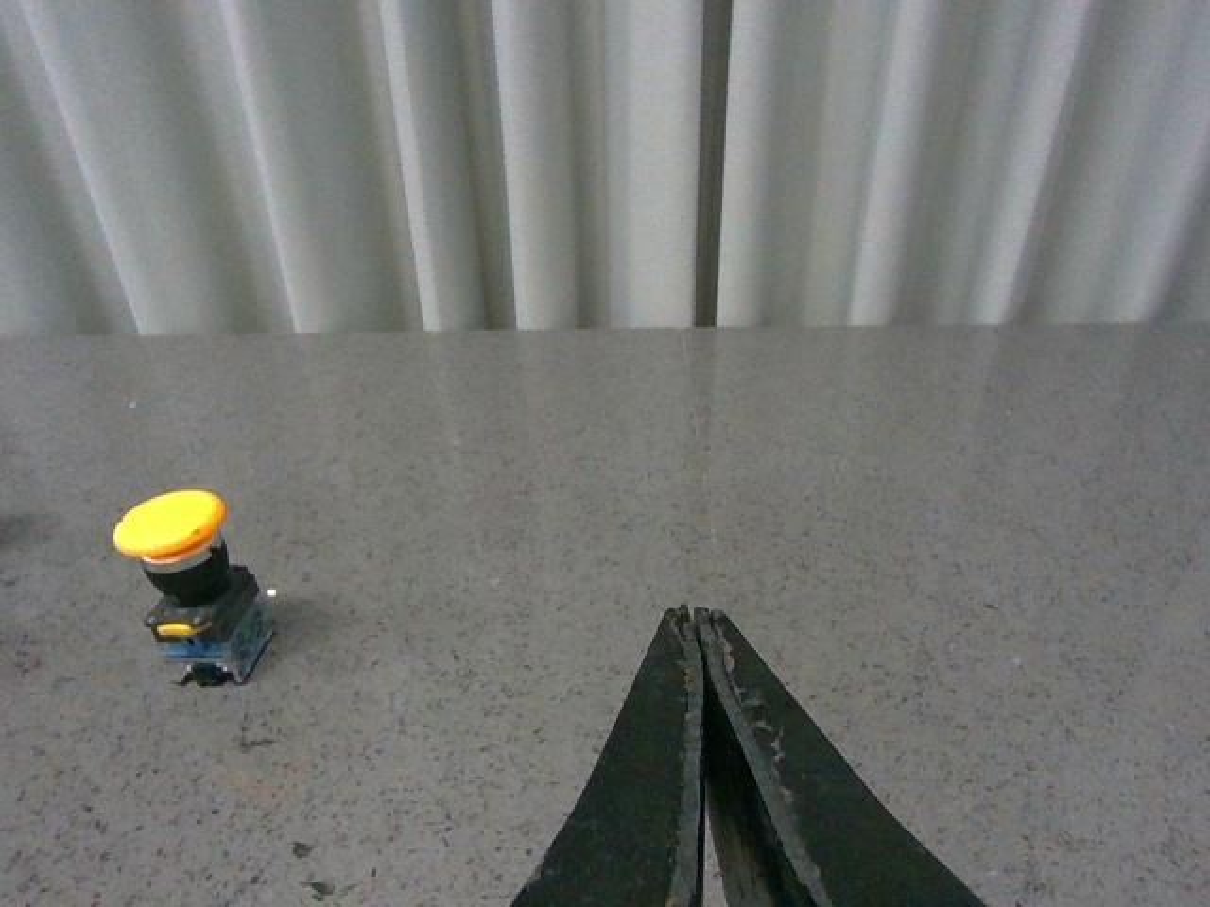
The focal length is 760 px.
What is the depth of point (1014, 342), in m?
0.636
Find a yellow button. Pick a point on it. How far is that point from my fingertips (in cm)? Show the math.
Where the fingertips would meet: pixel (664, 631), depth ≈ 10.0 cm
Yellow button: pixel (174, 524), depth ≈ 28.9 cm
Forward = object depth − fingertip depth = 28.9 − 10.0 = 18.9 cm
Right of the fingertips ≈ -17.5 cm
Down from the fingertips ≈ 0.2 cm
Straight-line distance = √(forward² + right² + down²) = √(18.9² + (-17.5)² + 0.2²) = 25.8 cm
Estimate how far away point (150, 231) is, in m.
0.653
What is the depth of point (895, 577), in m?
0.376
